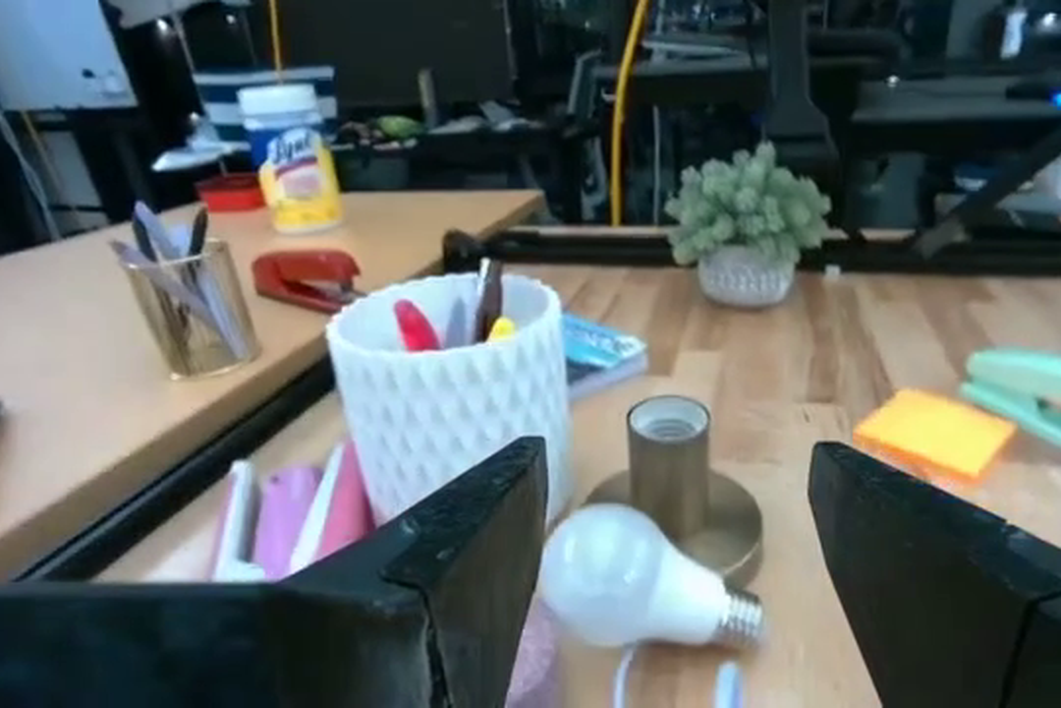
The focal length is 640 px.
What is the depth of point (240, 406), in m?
0.524
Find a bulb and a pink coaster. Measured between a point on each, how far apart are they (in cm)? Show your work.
Bulb: at (629, 592), depth ≈ 24.2 cm
Pink coaster: at (533, 681), depth ≈ 23.5 cm
Offset in the image plane ≈ 4.7 cm
Depth offset = 24.2 - 23.5 = 0.7 cm
Total distance = √(offset in the image plane² + depth offset²) = √(4.7² + 0.7²) = 4.8 cm
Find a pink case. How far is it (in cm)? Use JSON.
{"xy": [289, 490], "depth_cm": 35.0}
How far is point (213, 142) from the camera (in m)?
2.366
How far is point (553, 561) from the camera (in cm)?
25.0
